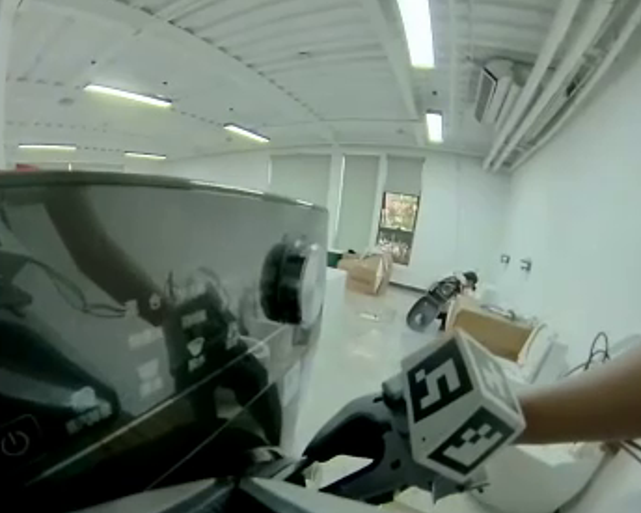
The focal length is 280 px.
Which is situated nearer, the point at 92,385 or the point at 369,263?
the point at 92,385

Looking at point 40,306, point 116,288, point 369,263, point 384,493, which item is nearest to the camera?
point 40,306

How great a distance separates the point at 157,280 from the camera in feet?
0.334

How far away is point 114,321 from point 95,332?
11 mm

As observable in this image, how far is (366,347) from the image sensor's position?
8.987ft

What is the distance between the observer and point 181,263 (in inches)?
4.44

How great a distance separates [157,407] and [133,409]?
1.3 cm

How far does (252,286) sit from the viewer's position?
0.165 meters

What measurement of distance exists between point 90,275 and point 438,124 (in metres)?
4.434

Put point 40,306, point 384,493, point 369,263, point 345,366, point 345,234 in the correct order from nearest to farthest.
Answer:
point 40,306, point 384,493, point 345,366, point 369,263, point 345,234

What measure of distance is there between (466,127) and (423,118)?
0.659 m

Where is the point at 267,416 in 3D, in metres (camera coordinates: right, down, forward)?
(-0.038, 0.127, 0.197)

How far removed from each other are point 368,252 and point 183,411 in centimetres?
508.2

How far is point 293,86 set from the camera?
364.6cm

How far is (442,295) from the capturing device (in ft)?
11.715

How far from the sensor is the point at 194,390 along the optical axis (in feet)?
0.376

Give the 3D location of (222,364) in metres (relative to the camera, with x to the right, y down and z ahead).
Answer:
(-0.052, 0.058, 0.137)

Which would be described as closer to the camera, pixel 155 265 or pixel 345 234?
pixel 155 265

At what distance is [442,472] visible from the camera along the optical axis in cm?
16.7

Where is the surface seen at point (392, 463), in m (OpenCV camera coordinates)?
(0.072, 0.168, 0.202)

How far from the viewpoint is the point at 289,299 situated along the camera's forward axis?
0.649 ft

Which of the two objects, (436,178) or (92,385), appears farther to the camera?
(436,178)

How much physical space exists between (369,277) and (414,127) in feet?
8.133
